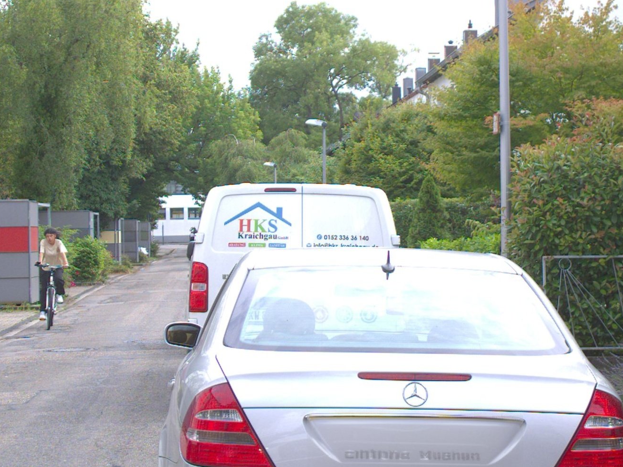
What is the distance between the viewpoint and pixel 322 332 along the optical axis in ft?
24.1

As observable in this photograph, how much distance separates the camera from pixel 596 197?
15.1 meters

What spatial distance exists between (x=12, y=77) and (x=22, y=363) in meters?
28.4

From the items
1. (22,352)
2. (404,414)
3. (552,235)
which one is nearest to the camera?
(404,414)

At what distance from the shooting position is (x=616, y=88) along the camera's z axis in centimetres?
1853

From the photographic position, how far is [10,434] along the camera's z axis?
12362 millimetres

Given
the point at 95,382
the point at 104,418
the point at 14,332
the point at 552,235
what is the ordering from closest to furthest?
the point at 104,418
the point at 552,235
the point at 95,382
the point at 14,332

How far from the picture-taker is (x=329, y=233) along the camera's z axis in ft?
43.8

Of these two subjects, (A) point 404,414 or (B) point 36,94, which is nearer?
(A) point 404,414

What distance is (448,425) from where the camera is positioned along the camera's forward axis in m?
5.48

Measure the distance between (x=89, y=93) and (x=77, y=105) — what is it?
2739 millimetres

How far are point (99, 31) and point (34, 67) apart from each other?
2.29 metres

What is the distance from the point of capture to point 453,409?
17.9 feet

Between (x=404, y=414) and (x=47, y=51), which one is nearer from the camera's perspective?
(x=404, y=414)

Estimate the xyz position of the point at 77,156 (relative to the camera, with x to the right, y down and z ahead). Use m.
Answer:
(-7.39, -2.42, 51.34)

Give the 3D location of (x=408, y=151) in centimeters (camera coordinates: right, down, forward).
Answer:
(209, -176, 3526)

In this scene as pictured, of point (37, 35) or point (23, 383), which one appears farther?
point (37, 35)

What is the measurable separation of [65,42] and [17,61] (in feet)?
6.18

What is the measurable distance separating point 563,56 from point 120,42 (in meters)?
31.7

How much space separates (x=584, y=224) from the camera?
1510 centimetres

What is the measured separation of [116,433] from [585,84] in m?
9.18

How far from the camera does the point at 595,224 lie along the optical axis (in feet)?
49.7

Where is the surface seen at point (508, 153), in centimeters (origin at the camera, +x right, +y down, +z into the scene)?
(231, -93, 1918)
